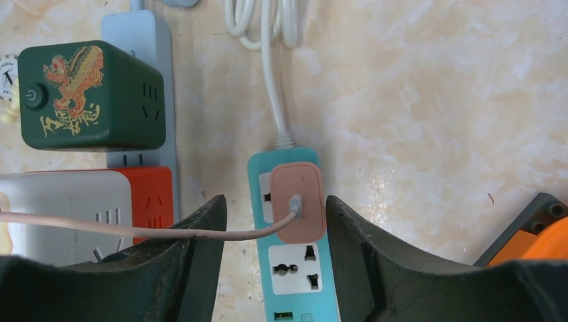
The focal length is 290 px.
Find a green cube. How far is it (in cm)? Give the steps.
Pixel: (91, 90)
Edge pixels: (89, 41), (94, 150)
Size in the image = sqrt((94 - 89)^2 + (150 - 41)^2) = 109 px
True size ≈ 5.8 cm
Distance from the camera = focal length * true size / size in the image = 290 * 5.8 / 109 = 15.4 cm
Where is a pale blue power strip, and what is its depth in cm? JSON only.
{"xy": [312, 306], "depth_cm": 19.4}
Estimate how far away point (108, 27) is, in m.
0.21
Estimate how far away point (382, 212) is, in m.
0.22
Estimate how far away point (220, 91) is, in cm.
23.1
